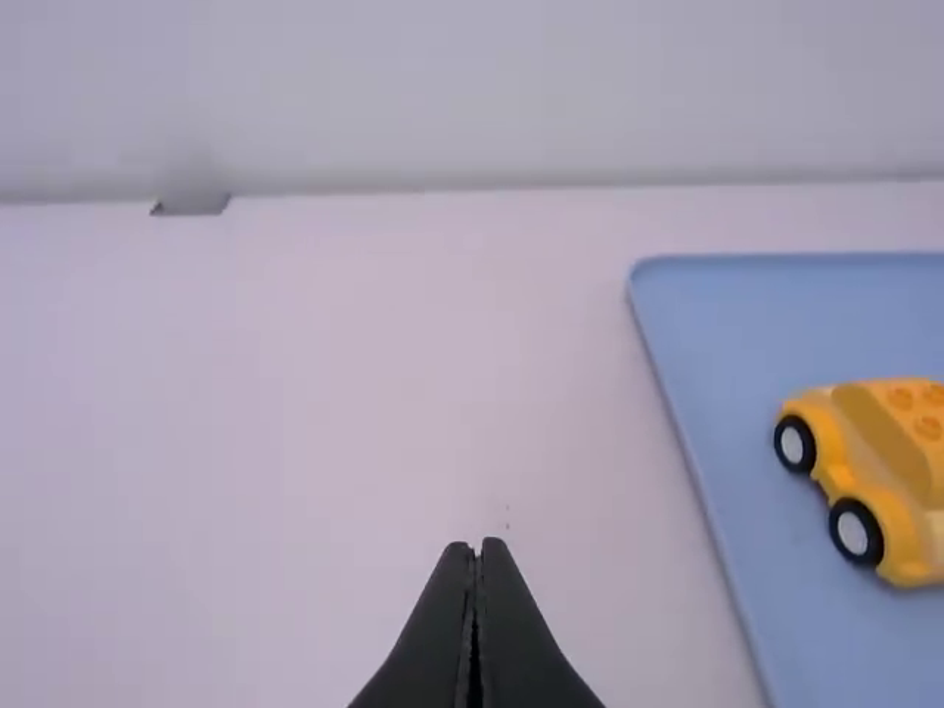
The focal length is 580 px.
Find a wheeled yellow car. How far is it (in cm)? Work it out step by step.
Location: (866, 438)
Opposite edges: (858, 382), (858, 564)
Size in the image = 564 − 382 = 182 px
Actual size ≈ 7.8 cm
Distance from the camera = focal length × actual size / size in the image = 580 × 7.8 / 182 = 24.9 cm
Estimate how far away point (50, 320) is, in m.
0.389
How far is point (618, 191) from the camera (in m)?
0.521
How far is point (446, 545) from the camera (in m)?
0.263
